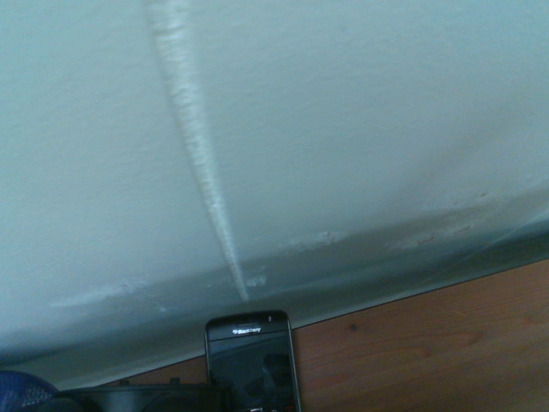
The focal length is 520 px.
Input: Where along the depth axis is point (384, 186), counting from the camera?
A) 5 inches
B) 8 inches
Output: B)
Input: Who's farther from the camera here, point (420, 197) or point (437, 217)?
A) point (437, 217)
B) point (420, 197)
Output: A)
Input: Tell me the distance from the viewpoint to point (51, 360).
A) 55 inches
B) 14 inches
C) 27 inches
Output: B)
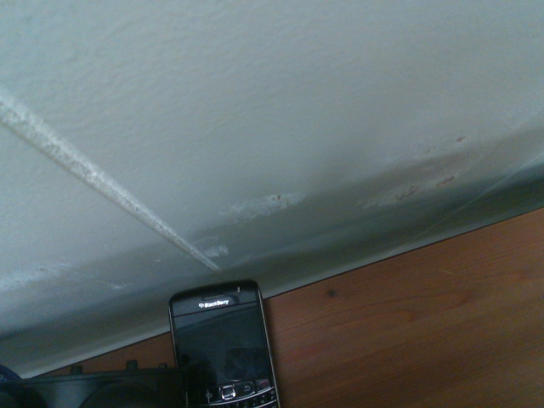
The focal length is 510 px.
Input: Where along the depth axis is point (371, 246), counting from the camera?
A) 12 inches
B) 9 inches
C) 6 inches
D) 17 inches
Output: D)
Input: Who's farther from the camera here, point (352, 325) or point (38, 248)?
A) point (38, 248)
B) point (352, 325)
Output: B)
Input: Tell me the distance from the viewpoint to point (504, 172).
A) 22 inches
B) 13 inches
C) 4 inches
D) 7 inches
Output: B)
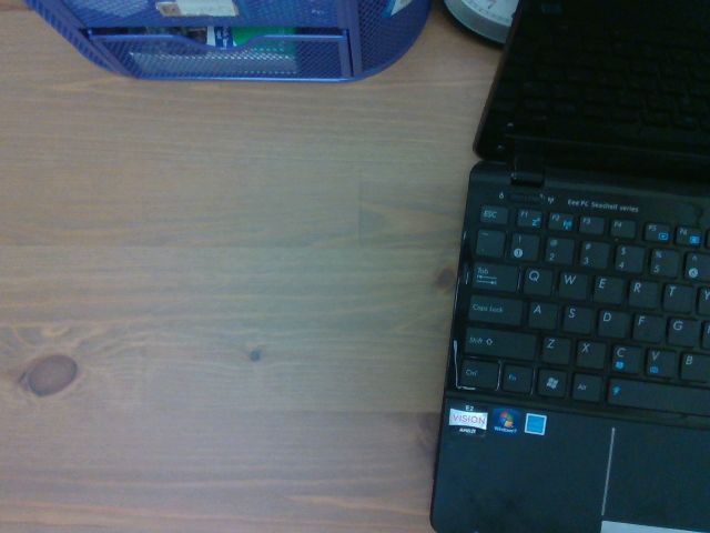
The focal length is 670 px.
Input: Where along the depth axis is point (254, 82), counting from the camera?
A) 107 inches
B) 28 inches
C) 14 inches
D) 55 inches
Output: C)
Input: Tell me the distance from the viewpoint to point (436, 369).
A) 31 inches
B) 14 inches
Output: B)
